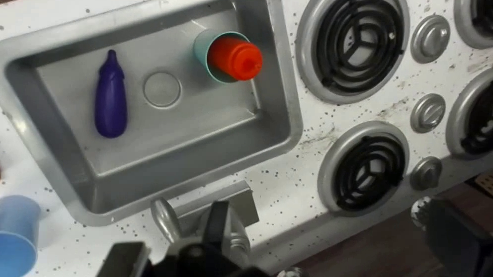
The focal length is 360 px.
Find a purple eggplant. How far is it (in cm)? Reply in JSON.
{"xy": [112, 110], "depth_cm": 36.1}
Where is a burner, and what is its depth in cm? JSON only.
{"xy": [352, 38], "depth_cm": 37.4}
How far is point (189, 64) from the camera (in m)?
0.395
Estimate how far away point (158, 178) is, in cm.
39.2
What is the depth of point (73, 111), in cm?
36.7
